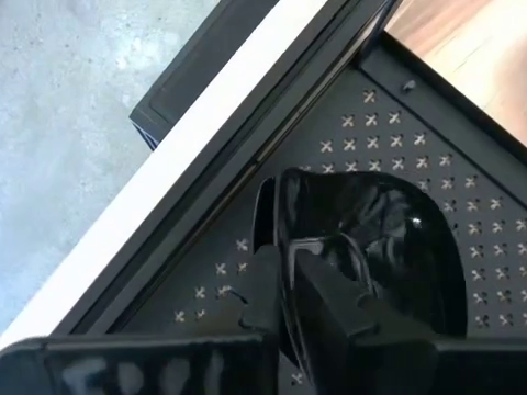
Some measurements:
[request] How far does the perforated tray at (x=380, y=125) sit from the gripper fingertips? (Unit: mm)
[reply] 96 millimeters
